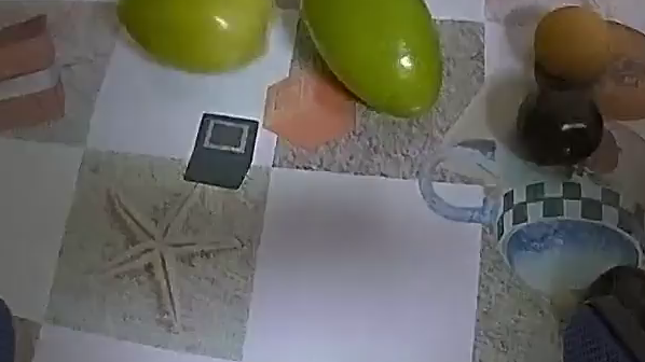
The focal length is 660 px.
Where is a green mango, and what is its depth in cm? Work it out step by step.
Position in the image: (370, 27)
Opposite edges: (328, 68), (424, 4)
Apparent size = sqrt((424 - 328)^2 + (68 - 4)^2) = 115 px
Real size: about 3.5 cm
Depth = focal length * real size / apparent size = 660 * 3.5 / 115 = 20.1 cm
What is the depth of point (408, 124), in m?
0.21
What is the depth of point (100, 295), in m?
0.20
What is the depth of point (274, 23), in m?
0.23
